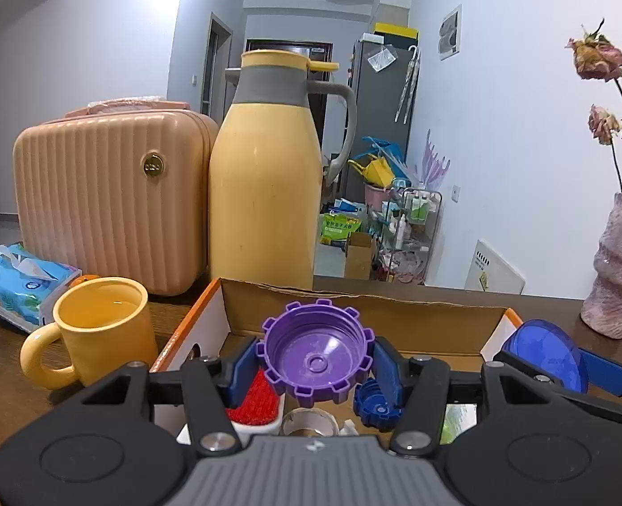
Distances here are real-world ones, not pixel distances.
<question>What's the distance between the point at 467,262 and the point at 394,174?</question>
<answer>114.3cm.</answer>
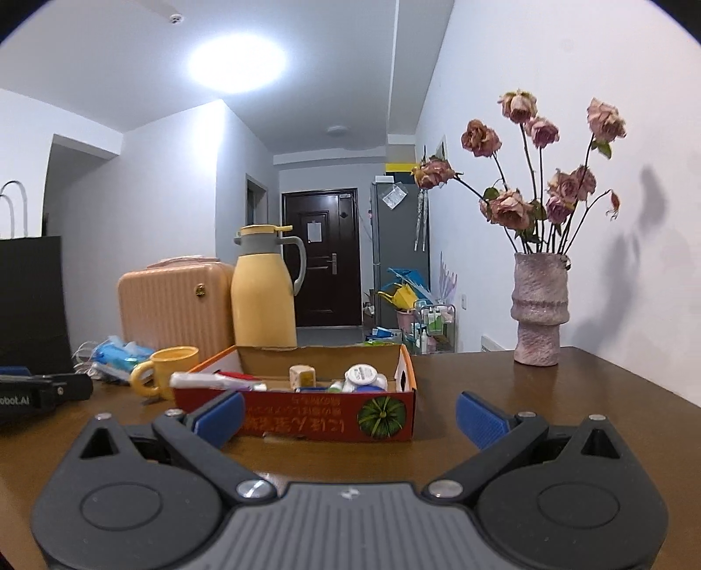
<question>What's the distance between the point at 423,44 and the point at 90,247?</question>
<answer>390.6cm.</answer>
